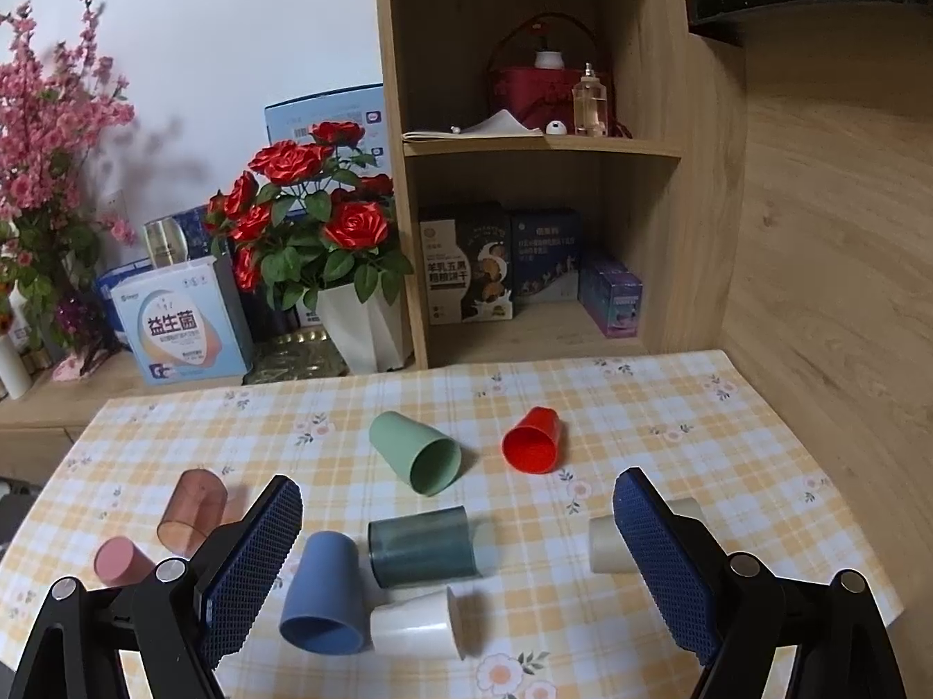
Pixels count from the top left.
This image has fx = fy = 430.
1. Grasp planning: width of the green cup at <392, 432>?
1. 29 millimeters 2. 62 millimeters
2
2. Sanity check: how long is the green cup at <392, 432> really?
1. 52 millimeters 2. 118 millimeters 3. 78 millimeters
2
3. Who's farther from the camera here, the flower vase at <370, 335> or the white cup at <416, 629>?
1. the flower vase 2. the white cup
1
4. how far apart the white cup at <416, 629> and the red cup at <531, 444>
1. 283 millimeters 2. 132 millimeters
1
